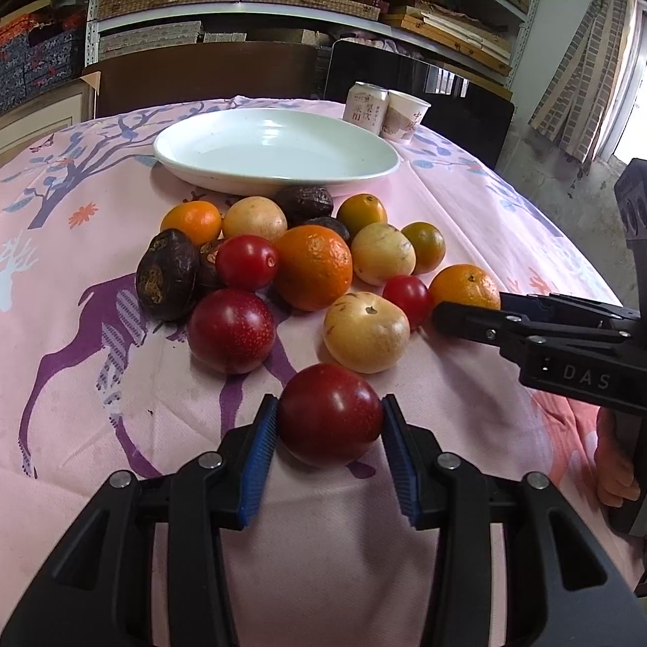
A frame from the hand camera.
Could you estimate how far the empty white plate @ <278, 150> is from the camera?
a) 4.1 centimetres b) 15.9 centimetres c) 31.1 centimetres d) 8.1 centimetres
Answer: c
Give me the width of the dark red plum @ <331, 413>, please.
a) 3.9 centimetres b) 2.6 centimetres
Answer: a
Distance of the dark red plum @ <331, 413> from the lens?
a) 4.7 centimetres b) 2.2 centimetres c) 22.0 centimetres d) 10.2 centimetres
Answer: d
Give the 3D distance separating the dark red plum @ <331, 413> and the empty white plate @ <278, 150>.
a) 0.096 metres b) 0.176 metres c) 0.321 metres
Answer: c
